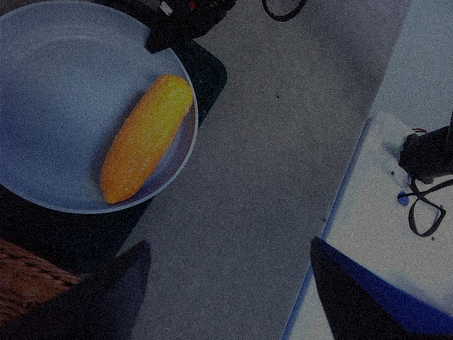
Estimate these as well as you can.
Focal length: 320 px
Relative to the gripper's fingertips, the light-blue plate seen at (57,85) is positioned 17 cm left, 4 cm up and 22 cm forward.
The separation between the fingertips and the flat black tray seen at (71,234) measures 23 cm.
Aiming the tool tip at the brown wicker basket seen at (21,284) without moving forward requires 16 cm left and 10 cm down.
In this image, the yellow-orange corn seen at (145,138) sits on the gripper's left.
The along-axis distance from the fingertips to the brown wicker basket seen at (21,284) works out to 9 cm.
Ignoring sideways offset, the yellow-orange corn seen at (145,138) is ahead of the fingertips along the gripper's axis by 18 cm.
